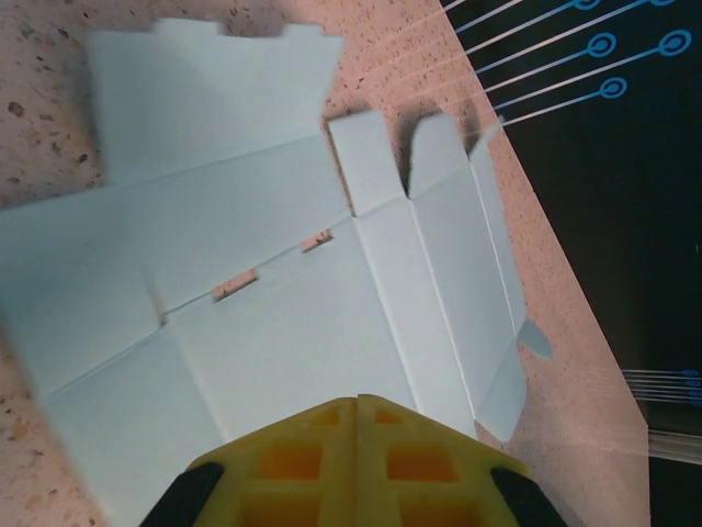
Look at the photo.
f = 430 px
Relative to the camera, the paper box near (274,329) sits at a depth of 16.4 cm.
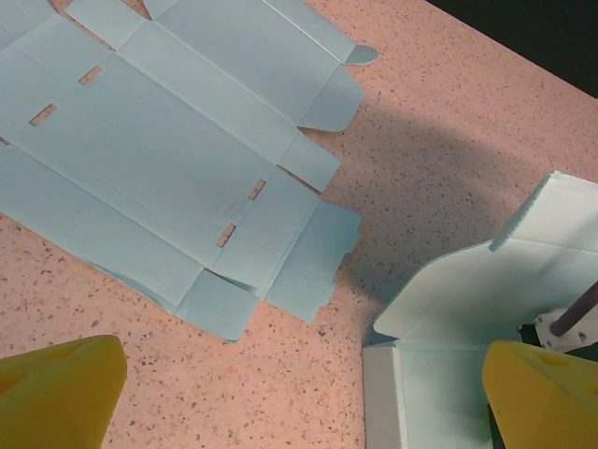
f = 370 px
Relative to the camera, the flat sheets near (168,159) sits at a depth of 26.4 cm.
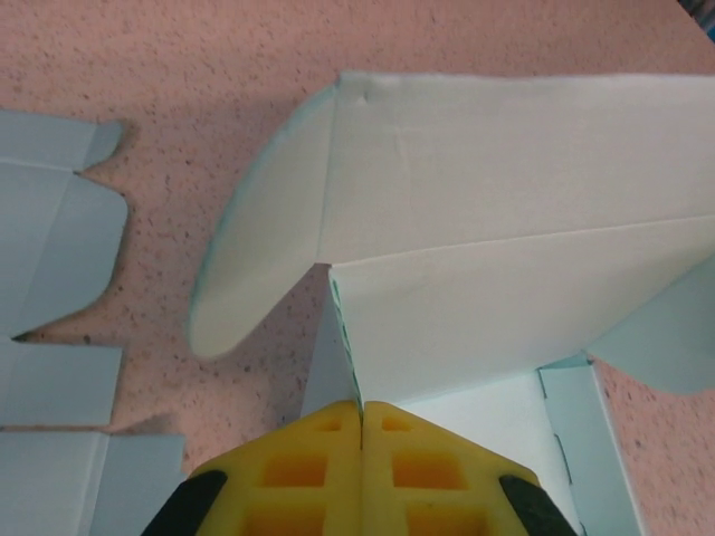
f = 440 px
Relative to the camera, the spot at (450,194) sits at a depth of 8.8 cm.
